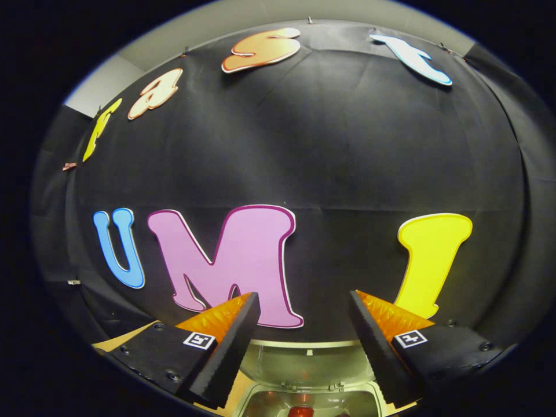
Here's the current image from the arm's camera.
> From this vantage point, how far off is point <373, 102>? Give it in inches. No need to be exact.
~9 inches.
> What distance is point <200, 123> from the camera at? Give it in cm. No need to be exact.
~32 centimetres.
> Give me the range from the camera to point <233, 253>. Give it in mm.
~317 millimetres.
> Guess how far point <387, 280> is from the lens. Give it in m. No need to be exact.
~0.26 metres.
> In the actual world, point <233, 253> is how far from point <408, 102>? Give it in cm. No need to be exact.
~45 centimetres.
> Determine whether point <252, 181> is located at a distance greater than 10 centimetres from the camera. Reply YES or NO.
YES.
